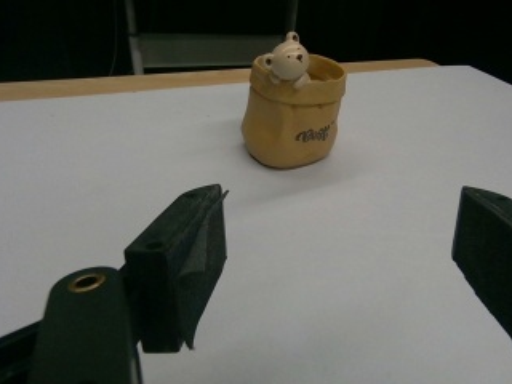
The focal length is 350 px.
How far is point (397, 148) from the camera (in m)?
0.363
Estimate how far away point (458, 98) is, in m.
0.511
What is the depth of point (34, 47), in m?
1.294
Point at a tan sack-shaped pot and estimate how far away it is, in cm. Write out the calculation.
Pixel: (290, 125)
Opposite edges: (249, 103), (337, 118)
Span in the image = sqrt((337 - 249)**2 + (118 - 103)**2) = 89 px
Physical span ~ 7.5 cm
Distance = focal length * physical span / span in the image = 350 * 7.5 / 89 = 29.5 cm
